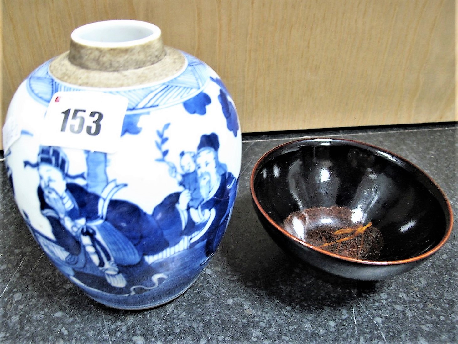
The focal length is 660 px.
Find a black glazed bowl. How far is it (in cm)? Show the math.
Location: (360, 200)
Endpoints: (251, 175), (449, 233)
Apparent size = √((449 − 251)² + (233 − 175)²) = 206 px
True size ≈ 12.2 cm
Depth = focal length × true size / apparent size = 660 × 12.2 / 206 = 39.1 cm
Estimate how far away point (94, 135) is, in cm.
27.3
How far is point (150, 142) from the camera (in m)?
0.276
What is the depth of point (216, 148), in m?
0.294
